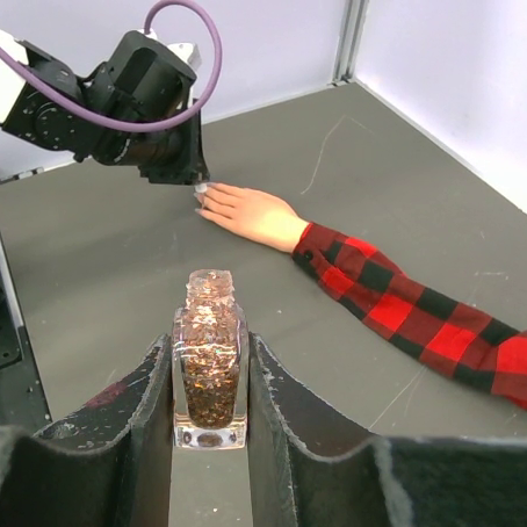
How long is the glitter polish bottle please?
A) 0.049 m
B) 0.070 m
A
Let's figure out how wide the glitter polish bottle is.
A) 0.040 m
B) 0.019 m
B
